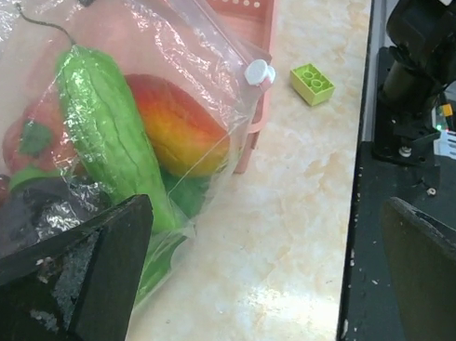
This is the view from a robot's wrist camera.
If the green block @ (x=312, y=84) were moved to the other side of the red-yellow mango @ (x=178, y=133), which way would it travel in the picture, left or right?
Left
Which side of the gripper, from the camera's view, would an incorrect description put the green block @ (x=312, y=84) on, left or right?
Left
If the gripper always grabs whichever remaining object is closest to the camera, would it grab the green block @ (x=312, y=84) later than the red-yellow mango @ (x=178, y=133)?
Yes
